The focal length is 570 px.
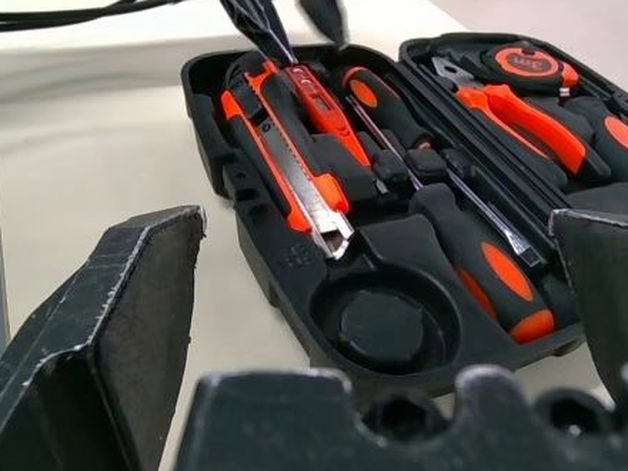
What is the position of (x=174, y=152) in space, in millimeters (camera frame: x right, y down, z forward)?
(-75, -46, 307)

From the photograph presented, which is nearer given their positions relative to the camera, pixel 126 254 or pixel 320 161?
pixel 126 254

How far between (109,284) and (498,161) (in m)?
0.258

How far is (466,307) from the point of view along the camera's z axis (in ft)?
0.717

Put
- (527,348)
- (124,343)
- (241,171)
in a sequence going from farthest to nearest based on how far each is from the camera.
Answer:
(241,171), (527,348), (124,343)

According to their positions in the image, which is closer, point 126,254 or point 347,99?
point 126,254

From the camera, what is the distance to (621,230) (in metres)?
0.077

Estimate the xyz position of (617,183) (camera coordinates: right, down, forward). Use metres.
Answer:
(0.167, -0.029, 0.299)

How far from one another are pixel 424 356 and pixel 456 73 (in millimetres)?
237

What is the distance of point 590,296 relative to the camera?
0.287 feet

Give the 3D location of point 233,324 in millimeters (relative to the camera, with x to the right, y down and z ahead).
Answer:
(-32, 36, 229)

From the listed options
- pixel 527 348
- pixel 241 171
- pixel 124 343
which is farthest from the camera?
pixel 241 171

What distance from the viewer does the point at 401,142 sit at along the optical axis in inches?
12.32

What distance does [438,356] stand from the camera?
0.213 meters

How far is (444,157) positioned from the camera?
30.3 centimetres

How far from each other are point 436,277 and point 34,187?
19.6 cm

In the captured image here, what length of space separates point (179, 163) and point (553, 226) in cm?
23.4

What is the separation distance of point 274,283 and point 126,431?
157 mm

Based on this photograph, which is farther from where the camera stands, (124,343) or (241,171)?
(241,171)

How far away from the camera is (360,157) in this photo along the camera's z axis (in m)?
0.293

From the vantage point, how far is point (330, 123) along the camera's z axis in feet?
1.012

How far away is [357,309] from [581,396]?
17.5 cm

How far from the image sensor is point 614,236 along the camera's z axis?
0.259ft
